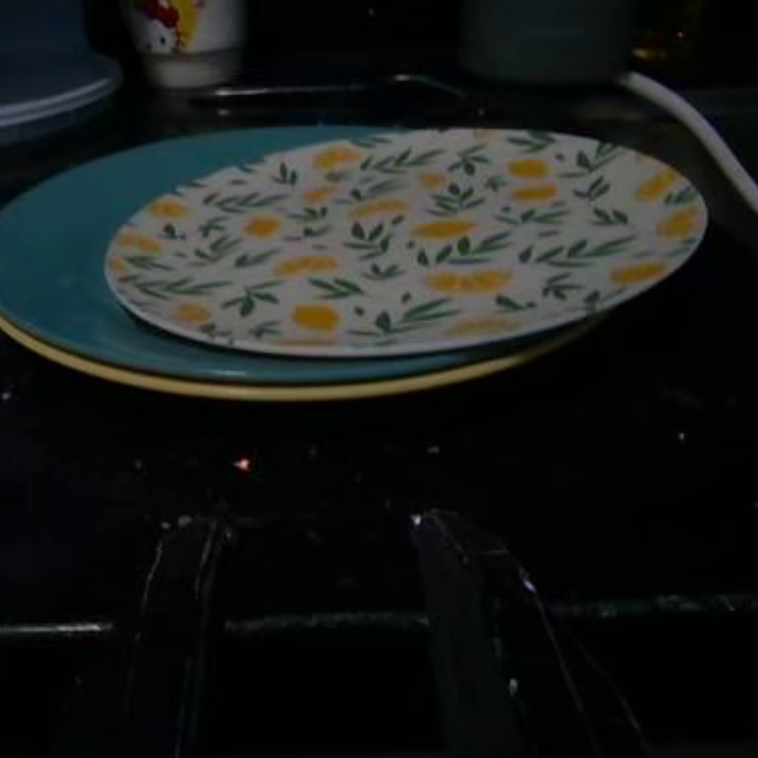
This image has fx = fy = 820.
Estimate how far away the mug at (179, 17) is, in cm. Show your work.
True size ≈ 8.0 cm
Opposite edges: (128, 20), (245, 15)
Size in the image = √((245 − 128)² + (20 − 15)²) = 117 px
Distance = focal length × true size ÷ size in the image = 820 × 8.0 ÷ 117 = 56.1 cm
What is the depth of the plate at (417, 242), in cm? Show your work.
True size ≈ 19.0 cm
Opposite edges: (107, 261), (704, 225)
Size in the image = √((704 − 107)² + (261 − 225)²) = 598 px
Distance = focal length × true size ÷ size in the image = 820 × 19.0 ÷ 598 = 26.1 cm
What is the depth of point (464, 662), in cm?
8.8
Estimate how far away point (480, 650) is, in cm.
8.3
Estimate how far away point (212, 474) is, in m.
0.202
